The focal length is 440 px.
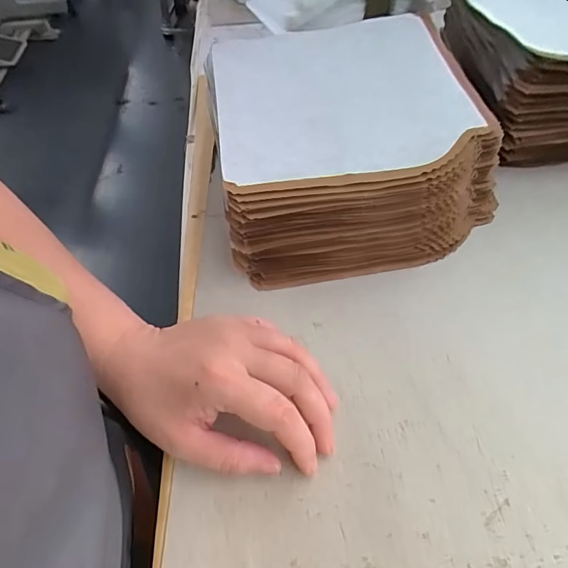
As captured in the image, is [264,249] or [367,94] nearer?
[264,249]

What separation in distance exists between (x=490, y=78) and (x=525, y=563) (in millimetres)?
399

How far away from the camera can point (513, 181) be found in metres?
0.432

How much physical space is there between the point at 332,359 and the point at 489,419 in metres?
0.107

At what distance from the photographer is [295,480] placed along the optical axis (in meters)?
0.262

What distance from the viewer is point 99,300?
0.301 m

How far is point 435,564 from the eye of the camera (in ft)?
0.772

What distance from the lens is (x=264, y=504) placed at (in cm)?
25.5

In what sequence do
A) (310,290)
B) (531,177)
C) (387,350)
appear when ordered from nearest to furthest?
(387,350), (310,290), (531,177)

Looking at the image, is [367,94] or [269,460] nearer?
[269,460]

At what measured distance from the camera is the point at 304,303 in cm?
34.4

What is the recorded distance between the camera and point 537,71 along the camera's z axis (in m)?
0.377

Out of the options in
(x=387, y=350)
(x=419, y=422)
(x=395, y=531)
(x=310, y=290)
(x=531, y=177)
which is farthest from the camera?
(x=531, y=177)

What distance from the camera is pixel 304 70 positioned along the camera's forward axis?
1.270ft

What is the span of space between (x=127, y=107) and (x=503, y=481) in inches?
83.00

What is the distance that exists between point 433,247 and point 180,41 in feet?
7.691

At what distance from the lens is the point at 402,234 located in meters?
0.348

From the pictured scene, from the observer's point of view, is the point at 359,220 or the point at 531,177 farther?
the point at 531,177

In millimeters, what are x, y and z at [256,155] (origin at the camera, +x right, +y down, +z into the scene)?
(-25, -115, 398)

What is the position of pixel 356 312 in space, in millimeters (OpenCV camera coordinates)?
(55, 22, 337)

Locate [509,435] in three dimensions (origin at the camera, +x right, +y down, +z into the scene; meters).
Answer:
(0.140, 0.094, 0.275)

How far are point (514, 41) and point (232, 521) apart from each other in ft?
1.430

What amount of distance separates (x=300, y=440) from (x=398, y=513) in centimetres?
6.9
